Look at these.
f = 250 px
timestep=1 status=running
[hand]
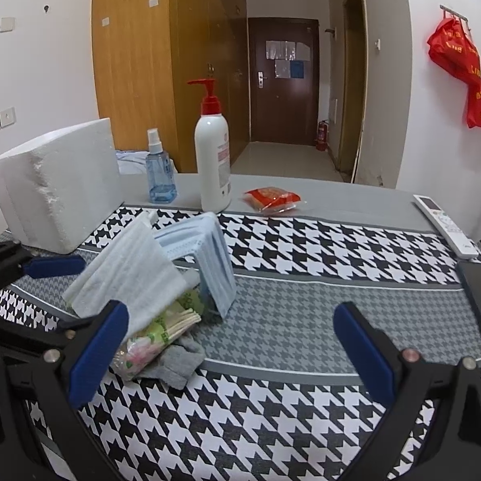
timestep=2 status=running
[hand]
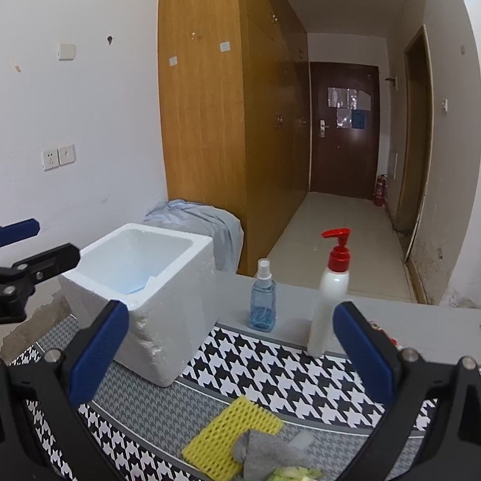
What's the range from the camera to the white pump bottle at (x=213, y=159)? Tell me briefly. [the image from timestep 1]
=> Estimated at 32.8 cm.
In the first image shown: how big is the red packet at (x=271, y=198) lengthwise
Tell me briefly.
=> I'd say 8.6 cm.
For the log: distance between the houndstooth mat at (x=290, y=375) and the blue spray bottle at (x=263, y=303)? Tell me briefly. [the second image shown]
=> That's roughly 12.0 cm.
